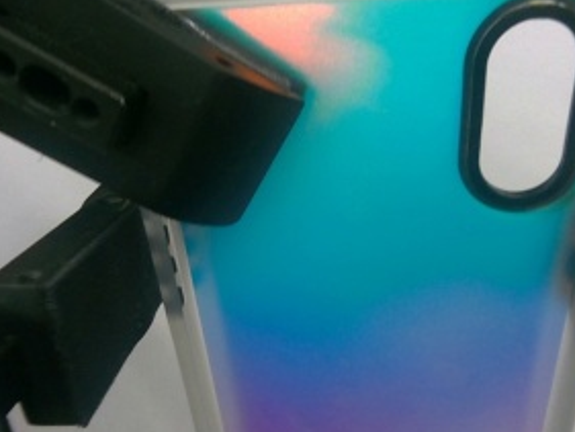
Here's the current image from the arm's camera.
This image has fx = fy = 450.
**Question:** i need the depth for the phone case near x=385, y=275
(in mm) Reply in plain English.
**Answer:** Roughly 80 mm.

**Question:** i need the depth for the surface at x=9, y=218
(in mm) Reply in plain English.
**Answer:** Roughly 284 mm.

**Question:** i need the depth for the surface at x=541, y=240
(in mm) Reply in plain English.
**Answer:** Roughly 74 mm.

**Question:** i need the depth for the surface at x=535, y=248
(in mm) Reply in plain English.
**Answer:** Roughly 75 mm.

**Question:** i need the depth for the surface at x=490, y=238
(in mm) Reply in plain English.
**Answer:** Roughly 75 mm.

